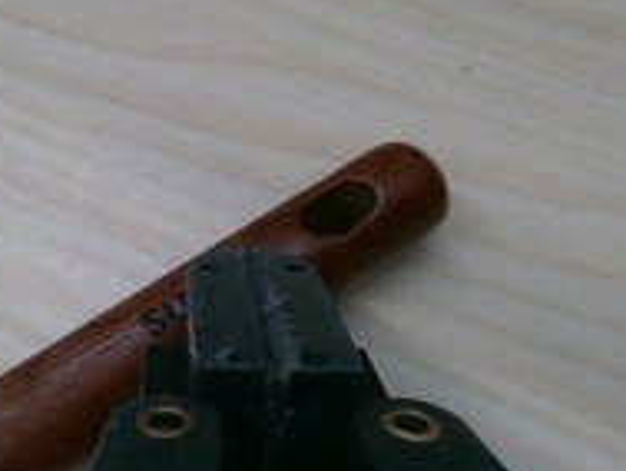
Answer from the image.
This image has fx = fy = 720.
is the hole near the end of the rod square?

no, the hole is oval.

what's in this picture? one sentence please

a dark gripper is in front of a reddish-brown wooden rod with a hole near its end, lying on a pale wood-grain surface.

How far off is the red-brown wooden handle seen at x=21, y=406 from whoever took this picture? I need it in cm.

8.7 cm.

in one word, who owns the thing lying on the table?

unknown

